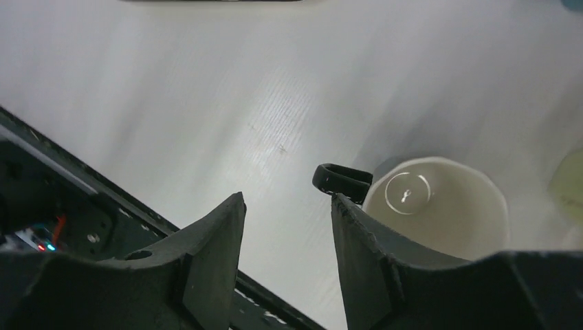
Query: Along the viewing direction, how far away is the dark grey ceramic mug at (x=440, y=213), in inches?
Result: Around 10.9 inches.
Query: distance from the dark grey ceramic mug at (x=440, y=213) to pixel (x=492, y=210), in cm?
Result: I'd say 4.4 centimeters.
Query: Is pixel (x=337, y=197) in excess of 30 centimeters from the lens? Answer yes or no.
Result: no
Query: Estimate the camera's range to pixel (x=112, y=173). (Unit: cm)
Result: About 35.6 centimeters from the camera.
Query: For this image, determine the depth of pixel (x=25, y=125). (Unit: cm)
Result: Around 38.0 centimeters.
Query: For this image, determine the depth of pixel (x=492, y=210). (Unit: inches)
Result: About 10.5 inches from the camera.
